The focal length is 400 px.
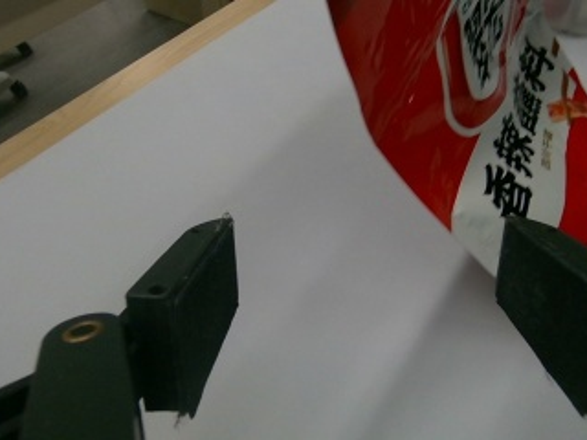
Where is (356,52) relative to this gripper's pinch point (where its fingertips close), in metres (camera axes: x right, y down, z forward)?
(-0.001, -0.055, 0.002)

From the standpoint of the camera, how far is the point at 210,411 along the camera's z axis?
0.675 ft

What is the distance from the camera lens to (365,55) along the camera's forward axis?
115 mm

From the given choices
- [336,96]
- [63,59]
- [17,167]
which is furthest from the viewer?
[63,59]

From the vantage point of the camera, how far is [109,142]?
14.08 inches

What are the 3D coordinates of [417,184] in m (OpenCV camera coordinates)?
(0.044, -0.013, 0.136)

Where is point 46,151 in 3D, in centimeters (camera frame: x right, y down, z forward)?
(-21.6, -6.1, 36.4)

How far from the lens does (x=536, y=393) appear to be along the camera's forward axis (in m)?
0.18

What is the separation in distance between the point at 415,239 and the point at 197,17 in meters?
1.75

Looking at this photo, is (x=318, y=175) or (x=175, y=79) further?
(x=175, y=79)

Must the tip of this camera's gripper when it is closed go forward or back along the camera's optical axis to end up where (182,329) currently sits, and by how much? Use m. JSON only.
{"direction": "back", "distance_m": 0.040}

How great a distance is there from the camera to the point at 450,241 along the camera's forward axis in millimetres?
239

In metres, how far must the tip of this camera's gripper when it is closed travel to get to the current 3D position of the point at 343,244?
0.14

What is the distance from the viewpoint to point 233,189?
297 mm

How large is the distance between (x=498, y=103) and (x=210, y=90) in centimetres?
28.2

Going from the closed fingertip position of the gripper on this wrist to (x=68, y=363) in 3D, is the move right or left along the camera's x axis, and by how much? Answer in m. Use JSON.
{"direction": "left", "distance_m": 0.052}

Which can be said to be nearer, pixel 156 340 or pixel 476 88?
pixel 156 340

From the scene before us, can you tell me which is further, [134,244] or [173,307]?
[134,244]

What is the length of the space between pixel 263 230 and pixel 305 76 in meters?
0.18

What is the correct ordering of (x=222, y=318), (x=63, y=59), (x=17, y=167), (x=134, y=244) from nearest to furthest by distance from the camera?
(x=222, y=318), (x=134, y=244), (x=17, y=167), (x=63, y=59)

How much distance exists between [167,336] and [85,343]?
1.2cm

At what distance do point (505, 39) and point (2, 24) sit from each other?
1.40m

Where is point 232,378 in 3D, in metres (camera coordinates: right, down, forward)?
(-0.032, 0.084, 0.214)

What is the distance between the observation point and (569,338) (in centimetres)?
7.3

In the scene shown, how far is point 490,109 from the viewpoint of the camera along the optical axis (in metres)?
0.16

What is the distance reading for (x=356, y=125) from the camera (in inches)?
12.47

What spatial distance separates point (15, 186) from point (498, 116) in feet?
1.19
